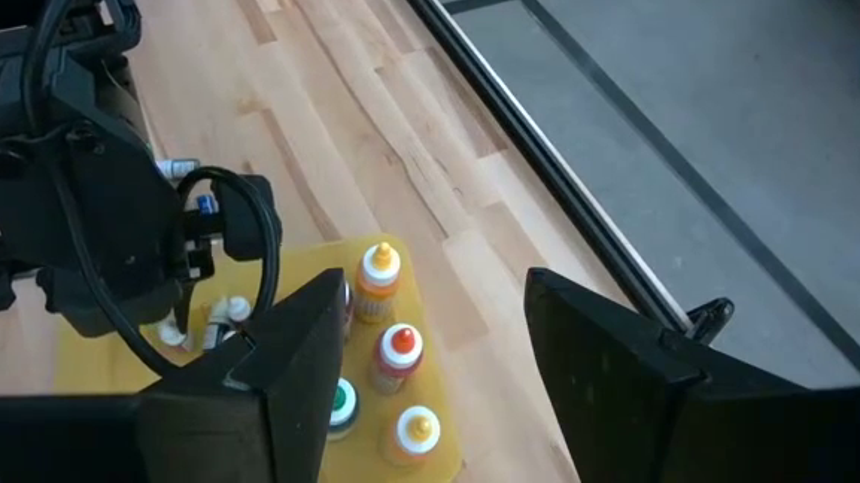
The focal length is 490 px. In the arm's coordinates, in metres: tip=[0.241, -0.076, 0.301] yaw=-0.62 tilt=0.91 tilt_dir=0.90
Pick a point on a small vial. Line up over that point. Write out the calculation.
Small vial: pixel (410, 439)
Where the gripper would land: (393, 430)
Error right in the image ≈ 0.010 m
Error up in the image ≈ -0.006 m
Image right, in the arm's axes = (cos(yaw), sin(yaw)) = (cos(-0.62), sin(-0.62)) = (0.814, -0.581)
Image up, in the arm's axes = (-sin(yaw), cos(yaw)) = (0.581, 0.814)
Move = error right · image right + error up · image up = 0.010 · (0.814, -0.581) + (-0.006) · (0.581, 0.814) = (0.005, -0.011) m
New position = tip + move = (0.241, -0.076) + (0.005, -0.011) = (0.246, -0.087) m
Distance to move = √(0.005² + (-0.011)²) = 0.012 m
Lined up already (within 0.02 m)? 0.012 < 0.02, so yes
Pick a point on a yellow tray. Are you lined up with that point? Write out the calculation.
Yellow tray: pixel (99, 368)
Where the gripper would land: (393, 430)
Error right in the image ≈ -0.229 m
Error up in the image ≈ 0.051 m
Image right, in the arm's axes = (cos(yaw), sin(yaw)) = (cos(-0.62), sin(-0.62)) = (0.814, -0.581)
Image up, in the arm's axes = (-sin(yaw), cos(yaw)) = (0.581, 0.814)
Move = error right · image right + error up · image up = -0.229 · (0.814, -0.581) + 0.051 · (0.581, 0.814) = (-0.157, 0.175) m
New position = tip + move = (0.241, -0.076) + (-0.157, 0.175) = (0.084, 0.099) m
Distance to move = √((-0.157)² + 0.175²) = 0.235 m
Lined up (within 0.02 m)? 0.235 ≥ 0.02, so no
